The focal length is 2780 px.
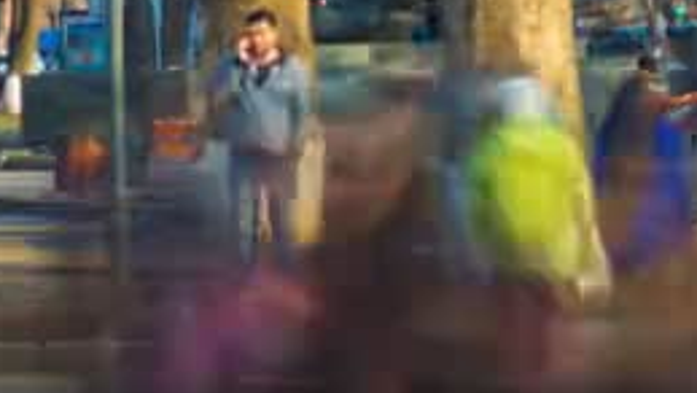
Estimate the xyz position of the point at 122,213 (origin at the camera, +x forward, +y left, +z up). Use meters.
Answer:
(12.39, 1.00, -0.08)

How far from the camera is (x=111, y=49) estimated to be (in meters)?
16.4

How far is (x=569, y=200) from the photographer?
985cm

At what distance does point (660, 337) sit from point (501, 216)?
146 cm

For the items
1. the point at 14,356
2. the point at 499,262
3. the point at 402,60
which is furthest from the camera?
the point at 402,60

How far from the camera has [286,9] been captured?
21157 mm

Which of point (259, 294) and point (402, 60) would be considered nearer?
point (259, 294)

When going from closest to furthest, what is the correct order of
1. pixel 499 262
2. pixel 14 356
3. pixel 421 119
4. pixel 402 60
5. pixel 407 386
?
pixel 407 386 → pixel 499 262 → pixel 421 119 → pixel 14 356 → pixel 402 60

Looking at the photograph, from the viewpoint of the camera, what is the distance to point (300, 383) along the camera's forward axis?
5.60m

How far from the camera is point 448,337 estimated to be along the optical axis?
19.2 feet

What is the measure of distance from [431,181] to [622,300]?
1082 millimetres

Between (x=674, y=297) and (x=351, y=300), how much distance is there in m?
2.33

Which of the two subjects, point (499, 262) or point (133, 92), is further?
point (133, 92)

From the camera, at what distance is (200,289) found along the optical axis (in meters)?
5.94

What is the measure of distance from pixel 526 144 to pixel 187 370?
426 centimetres

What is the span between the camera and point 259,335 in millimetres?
5618

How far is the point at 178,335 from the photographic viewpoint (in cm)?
563

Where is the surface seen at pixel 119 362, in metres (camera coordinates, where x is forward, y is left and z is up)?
(5.72, 0.47, -0.34)

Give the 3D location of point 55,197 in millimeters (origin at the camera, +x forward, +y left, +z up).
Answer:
(26710, 2796, -11)

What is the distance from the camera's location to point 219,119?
1797 cm

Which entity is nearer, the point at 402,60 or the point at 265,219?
the point at 265,219

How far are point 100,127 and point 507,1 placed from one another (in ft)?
34.0

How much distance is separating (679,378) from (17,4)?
48444mm
